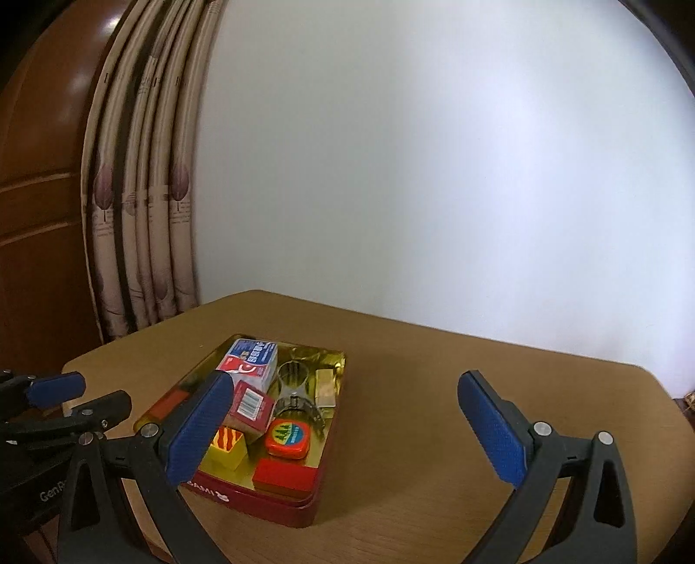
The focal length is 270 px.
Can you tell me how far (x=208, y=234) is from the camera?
0.799 meters

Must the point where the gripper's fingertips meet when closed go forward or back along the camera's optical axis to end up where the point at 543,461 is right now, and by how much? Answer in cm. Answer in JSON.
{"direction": "back", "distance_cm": 8.1}

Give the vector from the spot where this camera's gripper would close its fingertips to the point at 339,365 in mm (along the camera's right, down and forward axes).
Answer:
(-9, 56, 191)

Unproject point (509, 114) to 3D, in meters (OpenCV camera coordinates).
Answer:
(0.364, -0.392, 0.413)

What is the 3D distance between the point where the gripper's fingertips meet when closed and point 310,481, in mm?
116

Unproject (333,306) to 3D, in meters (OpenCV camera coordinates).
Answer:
(-0.032, 0.040, 0.689)

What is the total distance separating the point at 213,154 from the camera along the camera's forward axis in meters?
0.718

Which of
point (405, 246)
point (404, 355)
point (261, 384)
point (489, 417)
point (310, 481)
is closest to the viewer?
point (489, 417)

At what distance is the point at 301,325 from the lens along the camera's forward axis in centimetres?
53.9

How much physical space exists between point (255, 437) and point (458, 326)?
0.515 metres

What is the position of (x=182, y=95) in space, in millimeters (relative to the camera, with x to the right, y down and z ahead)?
(-573, -686, 612)

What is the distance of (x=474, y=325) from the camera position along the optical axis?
568mm

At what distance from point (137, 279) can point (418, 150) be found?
86.8 cm

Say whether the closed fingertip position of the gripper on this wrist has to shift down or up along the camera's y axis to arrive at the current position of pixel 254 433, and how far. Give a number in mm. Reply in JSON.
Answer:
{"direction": "down", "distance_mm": 88}

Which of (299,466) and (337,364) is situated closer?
(299,466)

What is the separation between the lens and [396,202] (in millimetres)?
567

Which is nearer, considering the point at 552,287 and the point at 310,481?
the point at 310,481

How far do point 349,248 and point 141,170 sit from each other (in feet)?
2.269

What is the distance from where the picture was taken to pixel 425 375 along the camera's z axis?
0.394 meters

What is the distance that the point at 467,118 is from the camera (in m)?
0.454

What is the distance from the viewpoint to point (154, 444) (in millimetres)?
54

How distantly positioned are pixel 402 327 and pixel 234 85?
0.906 meters

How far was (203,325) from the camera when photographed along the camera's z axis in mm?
480

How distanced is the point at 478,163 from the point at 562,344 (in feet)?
1.555

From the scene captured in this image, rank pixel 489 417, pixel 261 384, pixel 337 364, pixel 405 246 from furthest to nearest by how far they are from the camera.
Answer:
pixel 405 246 → pixel 337 364 → pixel 261 384 → pixel 489 417

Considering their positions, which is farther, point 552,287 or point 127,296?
point 127,296

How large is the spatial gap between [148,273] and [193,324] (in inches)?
16.44
